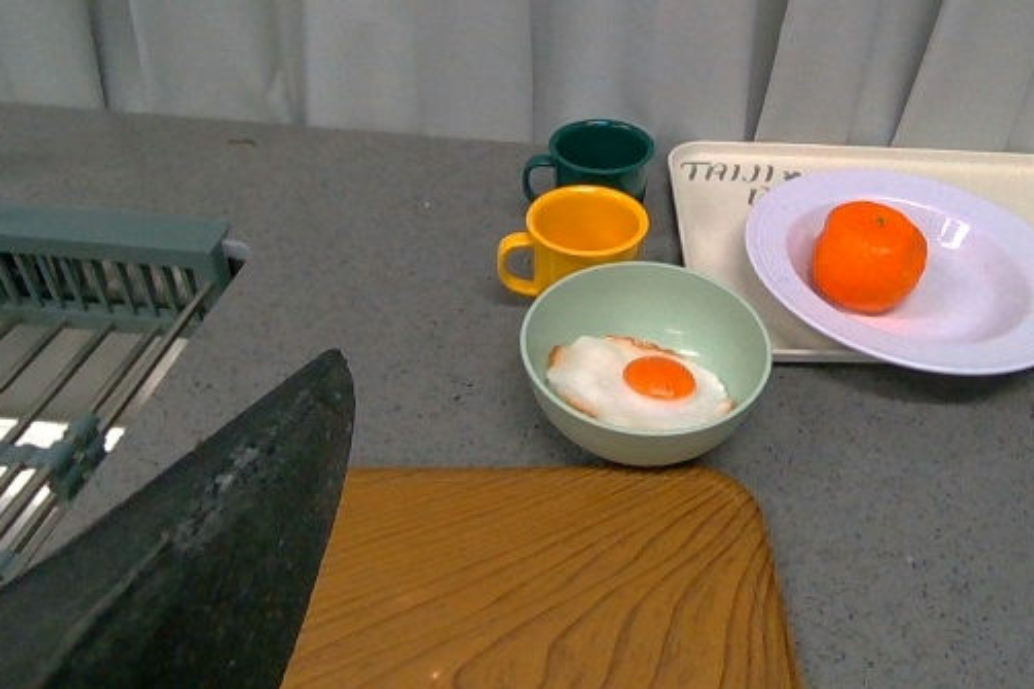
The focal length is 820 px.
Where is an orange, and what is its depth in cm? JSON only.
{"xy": [868, 256], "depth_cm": 52.6}
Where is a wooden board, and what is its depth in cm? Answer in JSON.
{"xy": [512, 585], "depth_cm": 36.2}
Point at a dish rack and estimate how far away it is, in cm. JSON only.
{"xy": [83, 305], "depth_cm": 62.4}
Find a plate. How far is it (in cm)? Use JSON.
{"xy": [995, 305], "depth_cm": 57.3}
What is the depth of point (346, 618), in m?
0.345
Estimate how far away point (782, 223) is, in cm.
59.1
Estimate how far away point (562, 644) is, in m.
0.340
